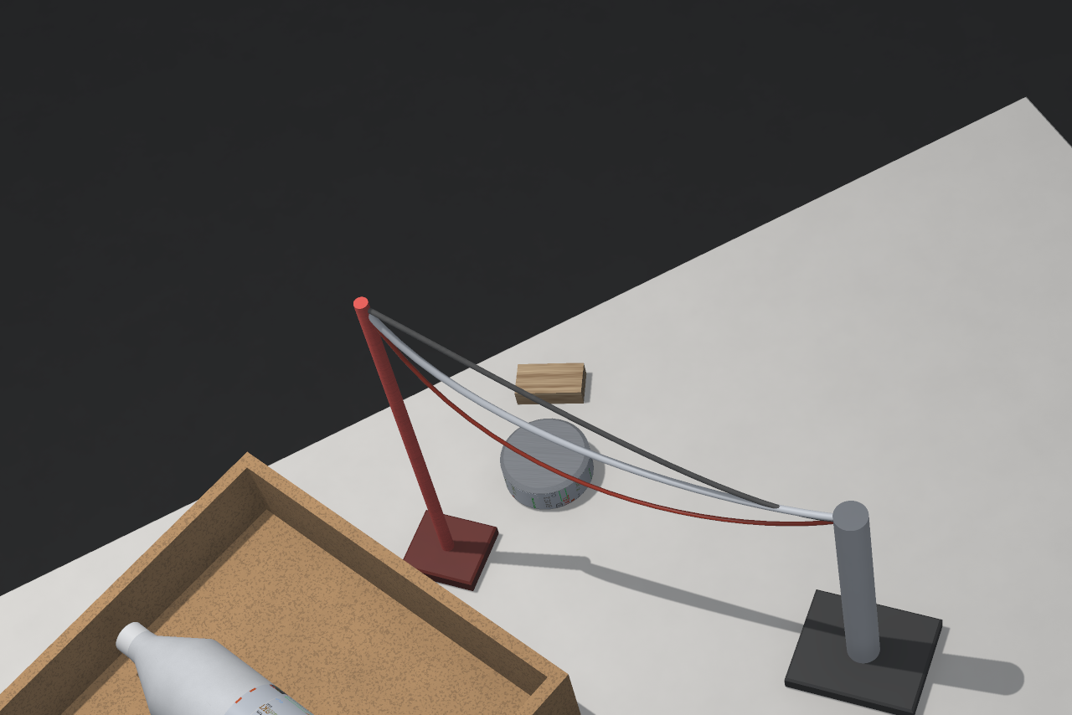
Prompt: depth of the can near (538, 480)
Response: about 2.13 meters

Prompt: If you measured straight from the can near (538, 480) to the block near (552, 383) with a ruler, what would you get?
Response: about 0.12 meters

Prompt: Estimate the distance that separates the point at (195, 190) and the point at (252, 687).
Response: about 1.81 meters

Prompt: Distance of the block near (552, 383) from the lens?
Response: about 2.22 meters

Prompt: Give me the depth of the point at (195, 190).
Response: about 3.69 meters

Prompt: Along the camera's depth axis, how much farther is the point at (163, 264) than the point at (444, 418)?
Response: about 1.37 meters

Prompt: which one closer to camera, the point at (153, 185) or the point at (140, 686)?
Response: the point at (140, 686)

Prompt: The point at (252, 687): less than 1.1 meters from camera?
Response: no

